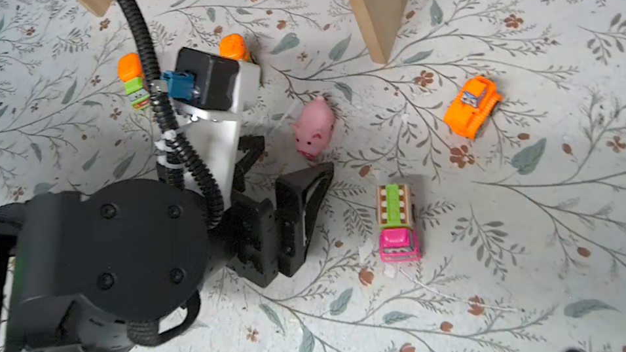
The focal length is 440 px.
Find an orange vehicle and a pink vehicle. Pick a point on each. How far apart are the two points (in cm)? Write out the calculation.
Orange vehicle: at (469, 110), depth ≈ 34.1 cm
Pink vehicle: at (399, 239), depth ≈ 31.3 cm
Difference across the image ≈ 10.4 cm
Depth difference = 34.1 - 31.3 = 2.8 cm
Total distance = √(difference across the image² + depth difference²) = √(10.4² + 2.8²) = 10.8 cm
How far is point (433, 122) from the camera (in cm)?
37.2
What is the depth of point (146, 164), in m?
0.447
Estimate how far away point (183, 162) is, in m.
0.253
